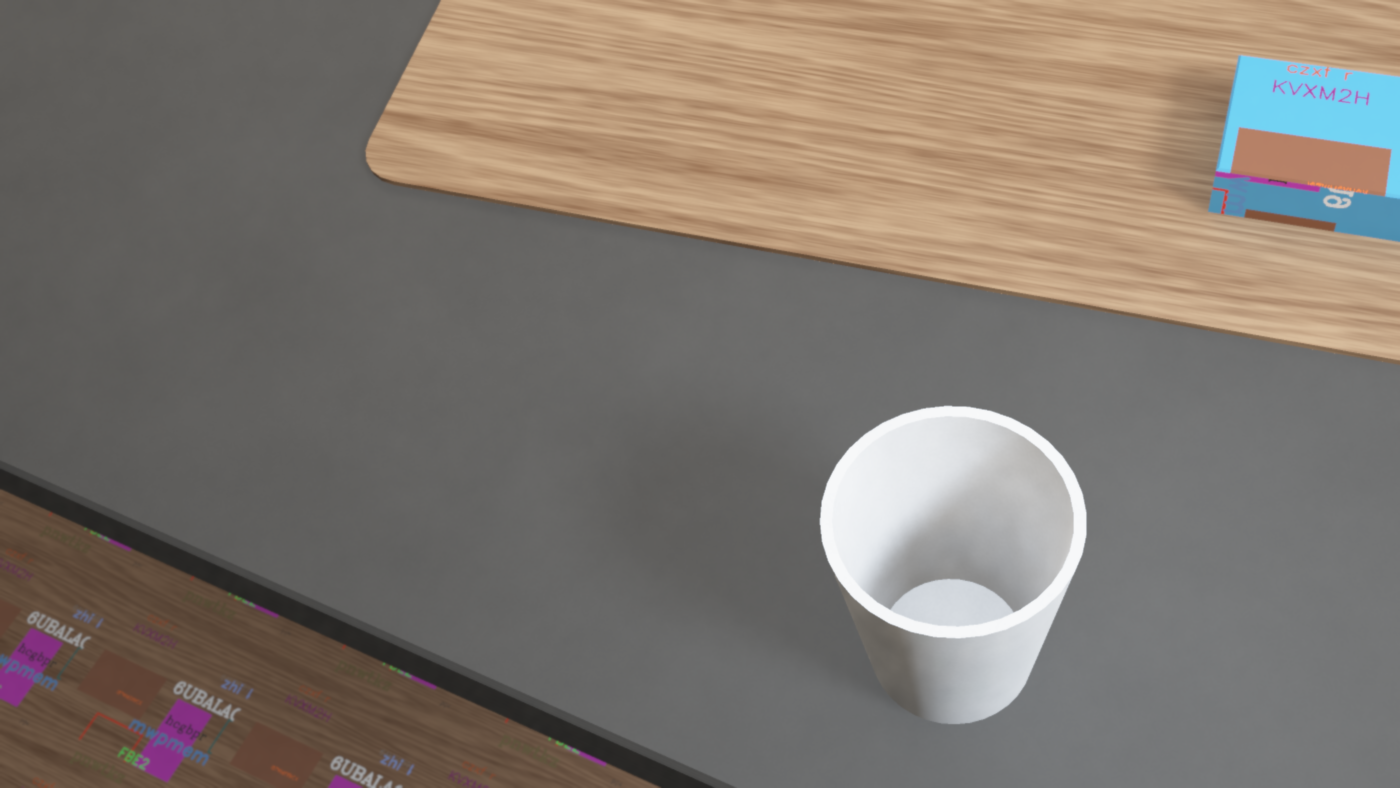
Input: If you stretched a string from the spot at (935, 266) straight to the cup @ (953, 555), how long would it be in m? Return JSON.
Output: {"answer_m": 0.117}
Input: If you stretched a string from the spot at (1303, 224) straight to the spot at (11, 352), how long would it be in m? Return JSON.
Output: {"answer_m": 0.443}
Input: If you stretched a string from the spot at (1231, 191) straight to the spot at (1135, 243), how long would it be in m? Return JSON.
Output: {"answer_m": 0.035}
